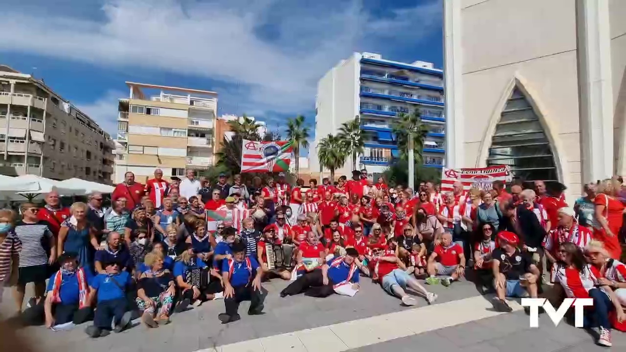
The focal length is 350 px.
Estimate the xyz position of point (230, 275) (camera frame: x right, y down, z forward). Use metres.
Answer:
(-1.34, 1.61, 5.61)

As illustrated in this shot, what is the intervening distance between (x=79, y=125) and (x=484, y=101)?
62664 mm

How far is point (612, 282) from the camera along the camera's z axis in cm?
469

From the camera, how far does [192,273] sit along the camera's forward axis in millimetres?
5883

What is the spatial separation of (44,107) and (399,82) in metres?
59.9

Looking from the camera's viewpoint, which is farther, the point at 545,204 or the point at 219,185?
the point at 219,185

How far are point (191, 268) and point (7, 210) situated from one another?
2.66m

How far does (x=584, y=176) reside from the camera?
1499cm

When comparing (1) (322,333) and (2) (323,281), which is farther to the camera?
(2) (323,281)

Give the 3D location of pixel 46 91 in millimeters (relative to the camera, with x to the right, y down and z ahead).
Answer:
(-34768, -10994, 45062)

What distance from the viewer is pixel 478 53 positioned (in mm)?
18516

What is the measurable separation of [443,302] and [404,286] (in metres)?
0.75

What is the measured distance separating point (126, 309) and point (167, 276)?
28.0 inches

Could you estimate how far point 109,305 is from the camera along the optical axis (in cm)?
479

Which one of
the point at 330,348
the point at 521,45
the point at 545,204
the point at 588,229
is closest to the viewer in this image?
the point at 330,348

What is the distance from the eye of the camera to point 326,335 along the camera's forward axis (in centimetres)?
468

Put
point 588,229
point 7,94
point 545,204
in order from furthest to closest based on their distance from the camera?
1. point 7,94
2. point 545,204
3. point 588,229

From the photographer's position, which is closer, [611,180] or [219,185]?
[611,180]

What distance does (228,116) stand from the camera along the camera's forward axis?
64.5 m

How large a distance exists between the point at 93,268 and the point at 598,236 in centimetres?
847

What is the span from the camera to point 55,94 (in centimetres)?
4866

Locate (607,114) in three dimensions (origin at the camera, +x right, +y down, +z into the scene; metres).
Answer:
(12.27, -2.58, 14.42)

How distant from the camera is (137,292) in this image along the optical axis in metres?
5.09
